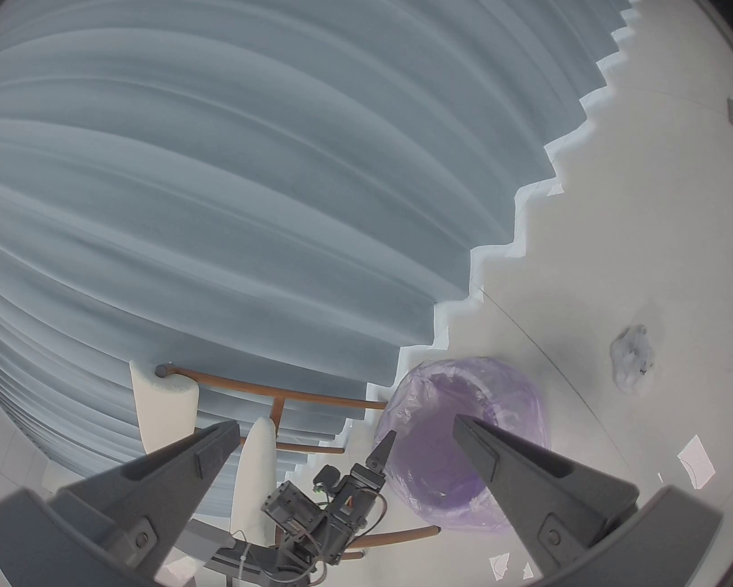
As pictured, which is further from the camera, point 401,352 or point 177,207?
point 401,352

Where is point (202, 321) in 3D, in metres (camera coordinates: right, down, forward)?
(-0.398, 0.063, 0.485)

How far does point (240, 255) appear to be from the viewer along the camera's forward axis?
1.413 ft

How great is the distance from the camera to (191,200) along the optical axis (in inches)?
15.34

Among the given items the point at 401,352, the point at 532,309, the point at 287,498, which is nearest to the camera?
the point at 287,498

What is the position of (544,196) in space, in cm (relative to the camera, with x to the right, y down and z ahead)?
(47.0, -26.0, 51.4)

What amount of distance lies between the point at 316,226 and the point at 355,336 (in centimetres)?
36.5

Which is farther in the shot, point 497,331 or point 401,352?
point 401,352

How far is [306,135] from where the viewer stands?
38.8 centimetres

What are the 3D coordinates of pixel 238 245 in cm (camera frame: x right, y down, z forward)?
(-25.9, -10.1, 43.2)

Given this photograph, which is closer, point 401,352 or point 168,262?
point 168,262

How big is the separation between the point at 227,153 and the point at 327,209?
7.95 inches

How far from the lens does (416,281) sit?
1.954 feet

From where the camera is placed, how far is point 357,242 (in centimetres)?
48.0

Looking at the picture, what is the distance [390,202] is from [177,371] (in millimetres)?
626

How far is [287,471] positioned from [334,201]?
148.5cm

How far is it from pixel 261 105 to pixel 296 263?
31.7 cm

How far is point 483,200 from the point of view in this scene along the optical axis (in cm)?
48.4

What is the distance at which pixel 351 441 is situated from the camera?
0.837 meters

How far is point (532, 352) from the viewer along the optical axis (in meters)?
0.444

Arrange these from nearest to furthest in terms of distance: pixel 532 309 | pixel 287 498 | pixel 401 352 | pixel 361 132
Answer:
1. pixel 287 498
2. pixel 361 132
3. pixel 532 309
4. pixel 401 352

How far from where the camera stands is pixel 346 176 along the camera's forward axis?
17.27 inches

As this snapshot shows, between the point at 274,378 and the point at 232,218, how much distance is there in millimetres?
486
